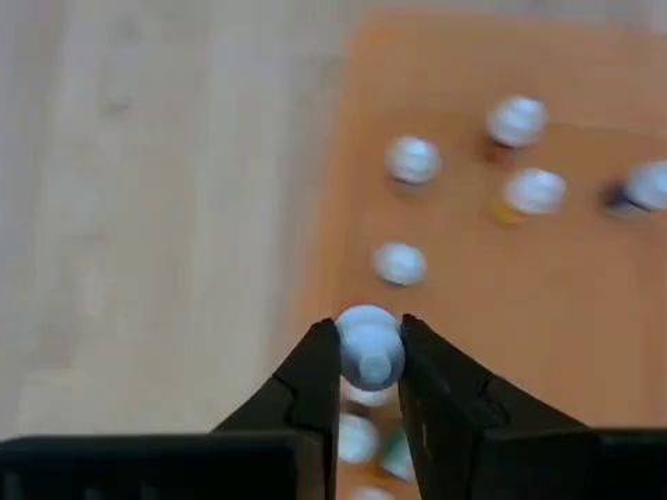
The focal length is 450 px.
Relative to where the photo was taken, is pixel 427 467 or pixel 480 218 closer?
pixel 427 467

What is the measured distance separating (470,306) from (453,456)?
0.170 meters

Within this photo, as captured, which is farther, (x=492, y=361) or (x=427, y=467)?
(x=492, y=361)

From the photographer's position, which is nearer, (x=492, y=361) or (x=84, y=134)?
(x=492, y=361)

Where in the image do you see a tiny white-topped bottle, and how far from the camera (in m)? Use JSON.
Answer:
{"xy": [368, 345], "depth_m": 0.089}

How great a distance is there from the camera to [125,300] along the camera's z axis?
0.803ft

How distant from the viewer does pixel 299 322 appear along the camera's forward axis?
235 mm

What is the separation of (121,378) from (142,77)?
0.172 m

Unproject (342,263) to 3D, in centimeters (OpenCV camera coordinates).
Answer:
(0.4, 0.7, 23.7)

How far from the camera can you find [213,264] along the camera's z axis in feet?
0.797

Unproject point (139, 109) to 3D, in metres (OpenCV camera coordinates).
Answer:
(-0.113, -0.082, 0.257)

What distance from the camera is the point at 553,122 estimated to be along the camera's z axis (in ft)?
0.774

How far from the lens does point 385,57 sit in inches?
9.76

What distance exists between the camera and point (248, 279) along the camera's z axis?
240 mm

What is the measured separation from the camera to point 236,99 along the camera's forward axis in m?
0.253

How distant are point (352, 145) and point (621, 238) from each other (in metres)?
0.144

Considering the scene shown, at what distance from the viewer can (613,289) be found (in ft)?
0.734

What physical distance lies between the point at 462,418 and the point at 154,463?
44 millimetres
